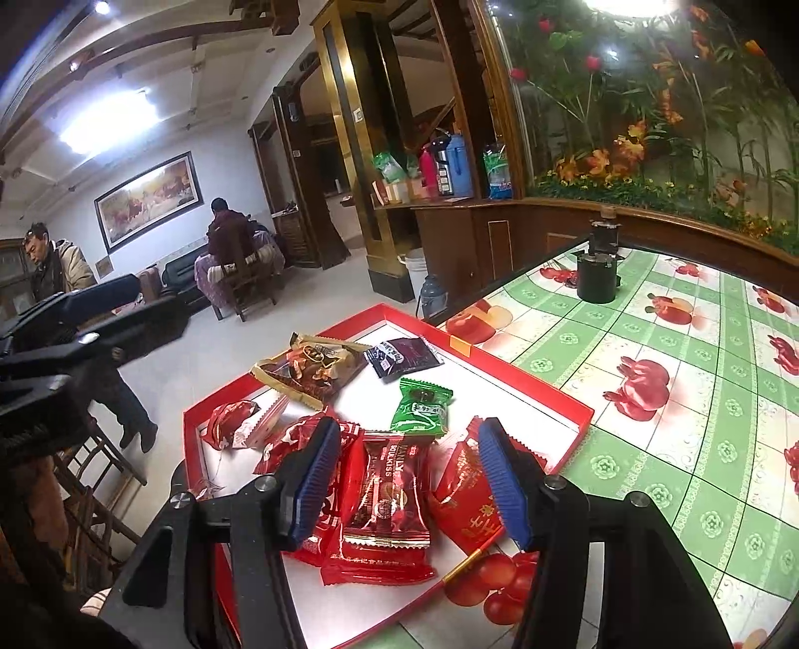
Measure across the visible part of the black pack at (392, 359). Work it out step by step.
Real size ~ 5.9 cm
Opposite edges: (372, 366), (429, 347)
Size in the image = sqrt((429 - 372)**2 + (366 - 347)**2) = 60 px
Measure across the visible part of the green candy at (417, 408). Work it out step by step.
Real size ~ 3.8 cm
Opposite edges: (398, 405), (447, 414)
Size in the image = sqrt((447 - 398)**2 + (414 - 405)**2) = 50 px
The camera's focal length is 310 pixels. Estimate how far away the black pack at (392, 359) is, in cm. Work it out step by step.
Depth = focal length * real size / size in the image = 310 * 5.9 / 60 = 30.5 cm
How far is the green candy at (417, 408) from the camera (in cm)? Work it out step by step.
Depth = focal length * real size / size in the image = 310 * 3.8 / 50 = 23.6 cm
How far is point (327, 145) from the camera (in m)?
4.022
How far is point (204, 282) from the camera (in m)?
2.646
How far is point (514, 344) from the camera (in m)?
0.317
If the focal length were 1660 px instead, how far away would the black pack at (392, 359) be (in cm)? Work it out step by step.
Depth = focal length * real size / size in the image = 1660 * 5.9 / 60 = 163.2 cm
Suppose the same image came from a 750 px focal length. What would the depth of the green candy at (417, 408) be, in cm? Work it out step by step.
Depth = focal length * real size / size in the image = 750 * 3.8 / 50 = 57.0 cm
